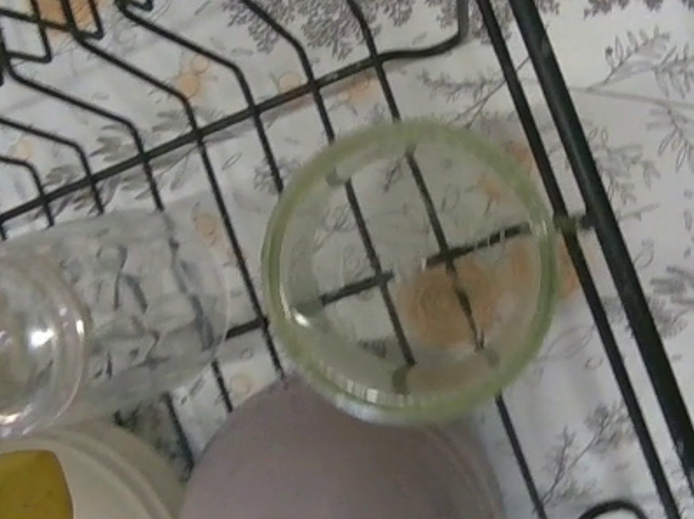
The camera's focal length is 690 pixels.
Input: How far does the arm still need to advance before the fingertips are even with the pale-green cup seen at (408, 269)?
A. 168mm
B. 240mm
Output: A
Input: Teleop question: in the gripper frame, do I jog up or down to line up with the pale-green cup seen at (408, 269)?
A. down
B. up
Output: A
